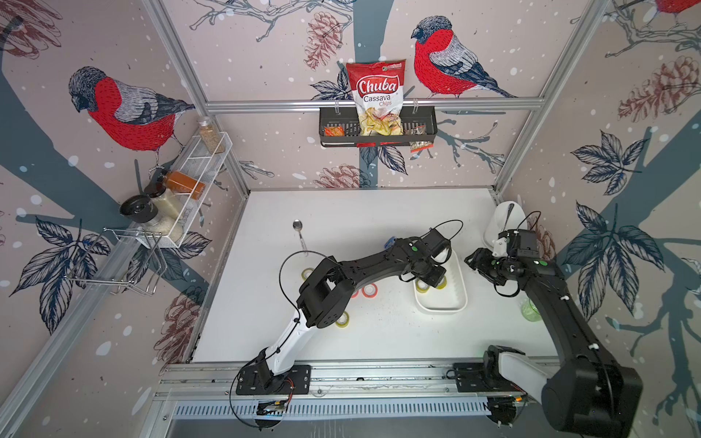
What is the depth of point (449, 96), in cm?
96.2
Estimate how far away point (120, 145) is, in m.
0.650
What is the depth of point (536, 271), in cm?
55.5
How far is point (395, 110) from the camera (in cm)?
87.8
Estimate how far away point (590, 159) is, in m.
0.772
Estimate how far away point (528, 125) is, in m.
1.011
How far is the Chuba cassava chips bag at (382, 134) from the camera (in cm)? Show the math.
Real span: about 14.1 cm
Endpoints: (362, 135), (403, 134)
Span in pixels = sqrt((403 - 362)^2 + (135 - 134)^2) = 41 px
Focal length: about 270 px
Depth = focal length * real span / span in pixels = 270 * 14.1 / 41 = 92.9 cm
